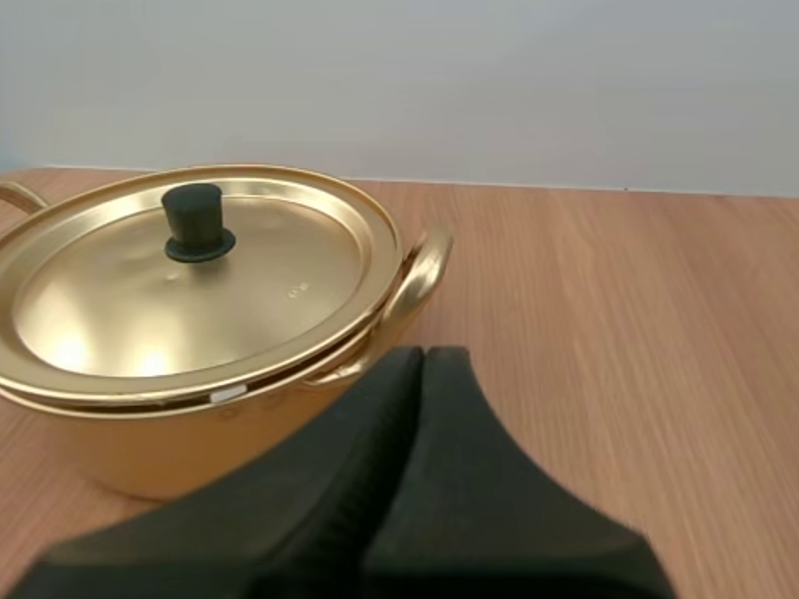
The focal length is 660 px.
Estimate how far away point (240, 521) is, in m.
0.060
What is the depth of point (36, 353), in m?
0.222
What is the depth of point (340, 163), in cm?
49.6
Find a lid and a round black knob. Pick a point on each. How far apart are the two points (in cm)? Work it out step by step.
Lid: at (184, 284), depth ~ 25.0 cm
Round black knob: at (194, 204), depth ~ 25.8 cm
Gap across the image ~ 3.0 cm
Depth gap = 25.8 - 25.0 = 0.8 cm
Total distance = sqrt(gap across the image**2 + depth gap**2) = sqrt(3.0**2 + 0.8**2) = 3.1 cm
